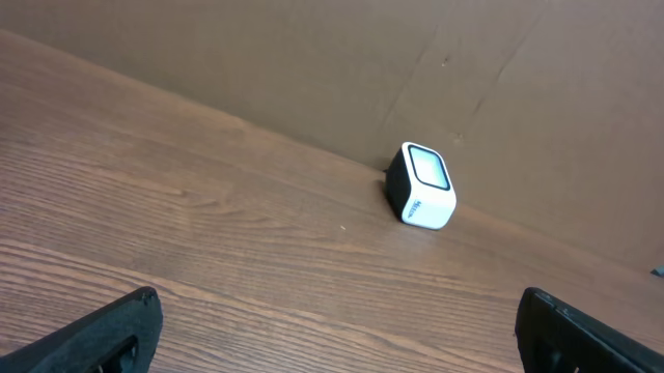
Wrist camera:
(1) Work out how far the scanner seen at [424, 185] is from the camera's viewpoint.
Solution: About 51.5 cm
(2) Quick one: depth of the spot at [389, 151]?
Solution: About 65.2 cm
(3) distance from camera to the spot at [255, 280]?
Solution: About 31.6 cm
